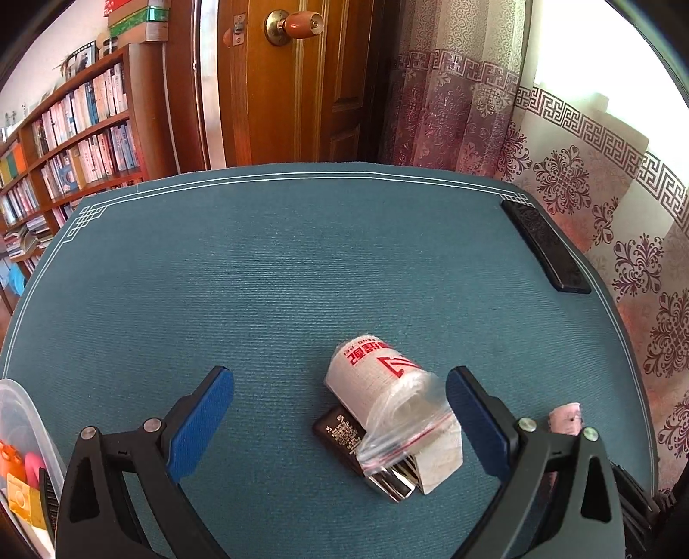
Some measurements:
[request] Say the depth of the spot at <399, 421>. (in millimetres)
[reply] 94 mm
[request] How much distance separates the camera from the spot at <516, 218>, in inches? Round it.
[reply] 11 in
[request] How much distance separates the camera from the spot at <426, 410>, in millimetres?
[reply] 99 mm
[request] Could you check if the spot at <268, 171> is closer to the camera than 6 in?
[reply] no
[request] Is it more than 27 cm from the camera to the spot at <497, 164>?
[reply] yes
